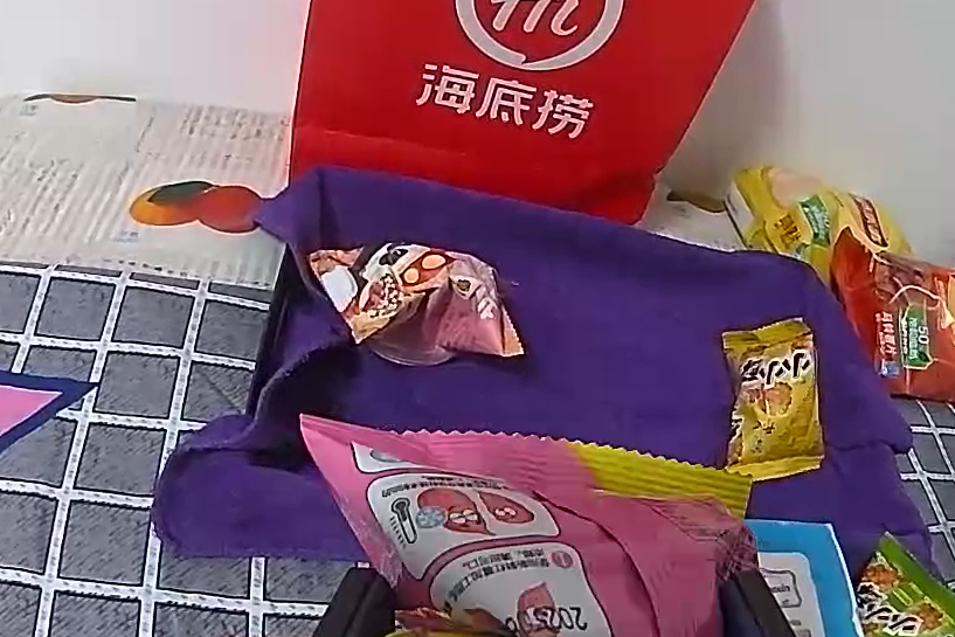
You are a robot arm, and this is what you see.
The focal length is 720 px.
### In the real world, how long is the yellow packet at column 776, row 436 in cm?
Around 8.1 cm long.

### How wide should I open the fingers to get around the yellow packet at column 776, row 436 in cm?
I'd estimate 4.3 cm.

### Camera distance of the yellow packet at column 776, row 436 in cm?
It's 35.6 cm away.

